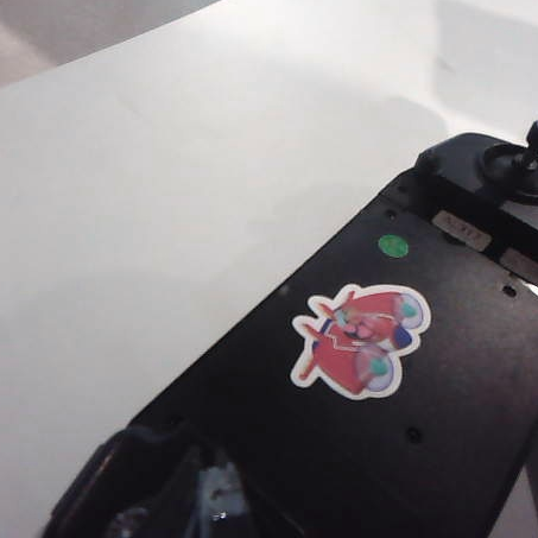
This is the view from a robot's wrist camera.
whats the distance to the red cartoon sticker at x=360, y=340 from the gripper fingers
A: 0.023 m
B: 0.013 m
C: 0.042 m
D: 0.076 m
D
